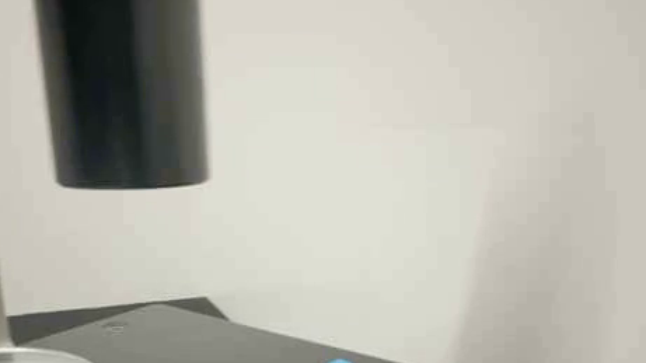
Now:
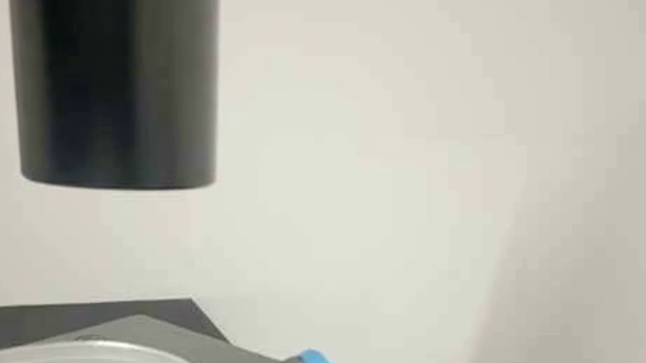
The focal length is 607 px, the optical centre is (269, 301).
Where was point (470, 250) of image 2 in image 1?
[447, 263]
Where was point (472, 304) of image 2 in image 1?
[454, 311]
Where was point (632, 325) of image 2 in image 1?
[589, 318]
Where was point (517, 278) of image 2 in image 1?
[490, 284]
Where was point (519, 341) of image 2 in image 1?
[496, 341]
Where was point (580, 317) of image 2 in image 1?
[546, 314]
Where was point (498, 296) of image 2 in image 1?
[475, 302]
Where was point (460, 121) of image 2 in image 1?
[430, 150]
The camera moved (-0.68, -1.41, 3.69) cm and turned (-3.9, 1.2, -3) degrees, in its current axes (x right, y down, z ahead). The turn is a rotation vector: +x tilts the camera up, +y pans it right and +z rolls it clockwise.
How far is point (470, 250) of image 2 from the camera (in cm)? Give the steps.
Same point in image 1: (447, 263)
Lens distortion: small
Without the rotation = (447, 263) rotated by (3.9, -1.2, 3) degrees = (437, 231)
Shift in x = 437 - 470 = -33 px
Pixels from centre = 437 - 269 = 168 px
Depth = (focal length * move right - pixels from centre * move ahead) / shift = (607 * (-0.68) - 168 * 3.69) / (-33) = (-412.76 - 619.92) / (-33) = -1032.68 / (-33) = 31.3 cm
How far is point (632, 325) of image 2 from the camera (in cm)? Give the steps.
Same point in image 1: (589, 318)
Lens distortion: small
Without the rotation = (589, 318) rotated by (3.9, -1.2, 3) degrees = (573, 293)
Shift in x = 573 - 632 = -59 px
Pixels from centre = 573 - 269 = 304 px
Depth = (focal length * move right - pixels from centre * move ahead) / shift = (607 * (-0.68) - 304 * 3.69) / (-59) = (-412.76 - 1121.76) / (-59) = -1534.52 / (-59) = 26.0 cm
